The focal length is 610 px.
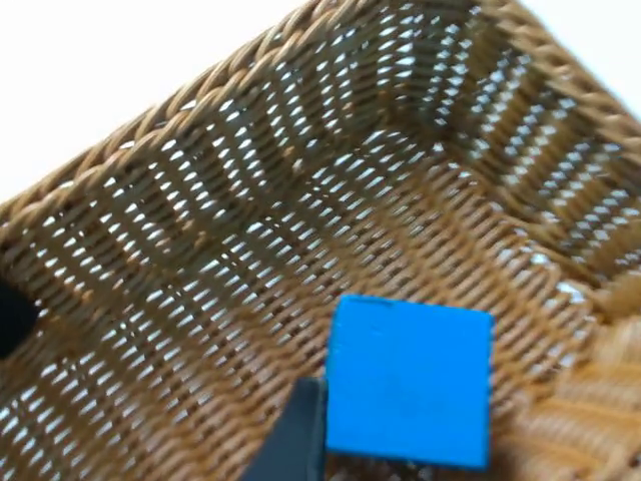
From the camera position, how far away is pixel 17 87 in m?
0.425

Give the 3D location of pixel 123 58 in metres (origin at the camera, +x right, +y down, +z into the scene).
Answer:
(-0.138, -0.140, 0.433)

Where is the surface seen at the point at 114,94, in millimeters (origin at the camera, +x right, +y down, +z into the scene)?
(-140, -112, 422)

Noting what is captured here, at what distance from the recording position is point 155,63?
431mm

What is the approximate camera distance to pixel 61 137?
0.411 metres

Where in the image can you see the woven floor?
[201, 261]

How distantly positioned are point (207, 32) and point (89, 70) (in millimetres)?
86

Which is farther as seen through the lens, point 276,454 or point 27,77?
point 27,77

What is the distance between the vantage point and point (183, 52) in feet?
1.423

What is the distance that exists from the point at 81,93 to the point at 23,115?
4.1 centimetres

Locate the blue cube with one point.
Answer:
[410,381]

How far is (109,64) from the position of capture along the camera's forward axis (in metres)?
0.431

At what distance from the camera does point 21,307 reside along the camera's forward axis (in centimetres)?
23.7

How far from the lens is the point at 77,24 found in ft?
1.454

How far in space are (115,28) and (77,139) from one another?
0.305 ft

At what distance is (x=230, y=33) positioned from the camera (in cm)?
43.8

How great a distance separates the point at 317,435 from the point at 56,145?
0.375m
